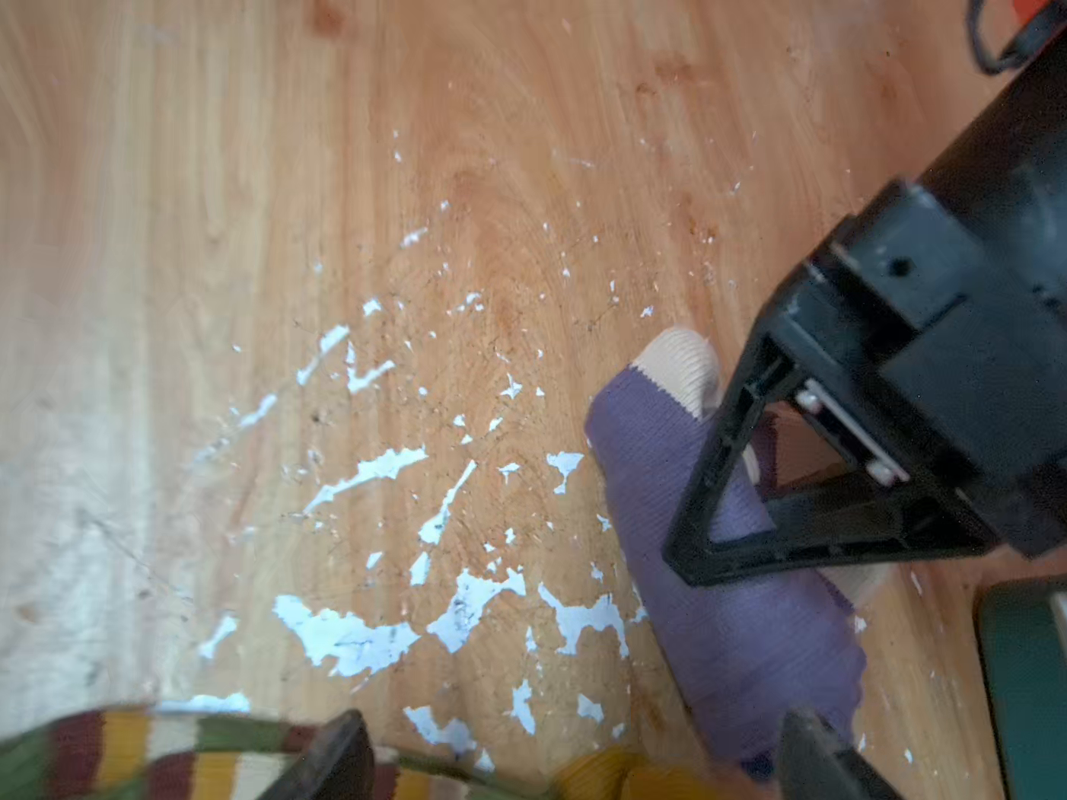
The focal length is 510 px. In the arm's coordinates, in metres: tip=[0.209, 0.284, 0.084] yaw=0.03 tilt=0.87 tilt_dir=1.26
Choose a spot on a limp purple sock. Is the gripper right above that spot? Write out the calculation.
Limp purple sock: pixel (759, 645)
Going straight down, the gripper lands at: (486, 696)
Error right in the picture ≈ 0.068 m
Error up in the picture ≈ 0.014 m
Picture right, in the arm's axes = (cos(yaw), sin(yaw)) = (cos(0.03), sin(0.03)) = (1.000, 0.030)
Picture up, in the arm's axes = (-sin(yaw), cos(yaw)) = (-0.030, 1.000)
Move = error right × picture right + error up × picture up = 0.068 × (1.000, 0.030) + 0.014 × (-0.030, 1.000) = (0.068, 0.016) m
Target = tip + move = (0.209, 0.284) + (0.068, 0.016) = (0.277, 0.300) m
Distance to move = √(0.068² + 0.016²) = 0.070 m
Lined up (within 0.02 m)? 0.070 ≥ 0.02, so no
